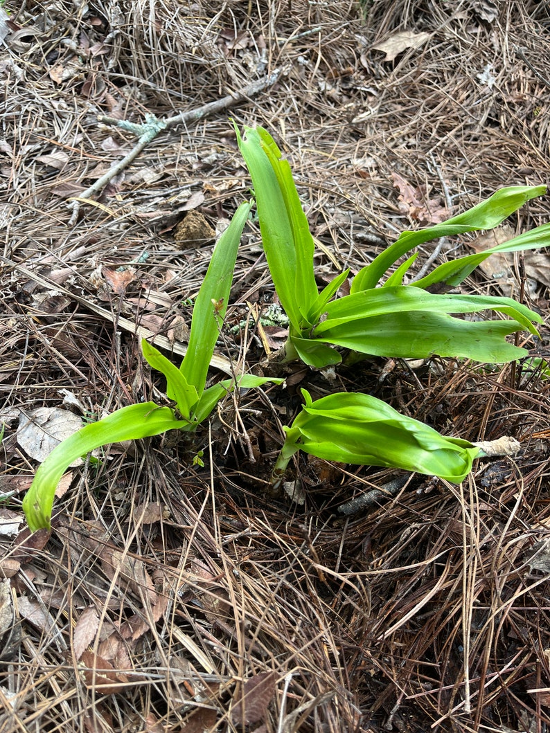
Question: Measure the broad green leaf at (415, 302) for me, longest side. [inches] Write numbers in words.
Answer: six inches

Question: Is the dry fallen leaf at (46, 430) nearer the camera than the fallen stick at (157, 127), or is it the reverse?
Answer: the dry fallen leaf

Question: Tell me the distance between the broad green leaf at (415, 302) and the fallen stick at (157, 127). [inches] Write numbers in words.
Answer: eighteen inches

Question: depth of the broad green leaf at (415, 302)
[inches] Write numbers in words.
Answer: seventeen inches

